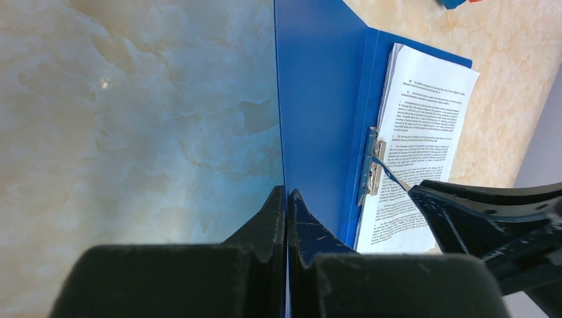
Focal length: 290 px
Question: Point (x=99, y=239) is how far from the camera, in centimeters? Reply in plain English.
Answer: Relative to the camera, point (x=99, y=239) sits at a depth of 19.7 cm.

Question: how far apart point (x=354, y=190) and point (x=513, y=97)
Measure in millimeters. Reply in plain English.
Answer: As the crow flies, point (x=354, y=190) to point (x=513, y=97) is 486 mm.

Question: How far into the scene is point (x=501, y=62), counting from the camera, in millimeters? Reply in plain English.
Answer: In this image, the depth of point (x=501, y=62) is roughly 506 mm.

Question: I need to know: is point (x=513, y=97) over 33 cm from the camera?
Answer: yes

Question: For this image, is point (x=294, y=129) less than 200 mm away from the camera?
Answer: no

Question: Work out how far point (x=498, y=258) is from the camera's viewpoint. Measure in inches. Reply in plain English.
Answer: In camera coordinates, point (x=498, y=258) has a depth of 7.9 in.

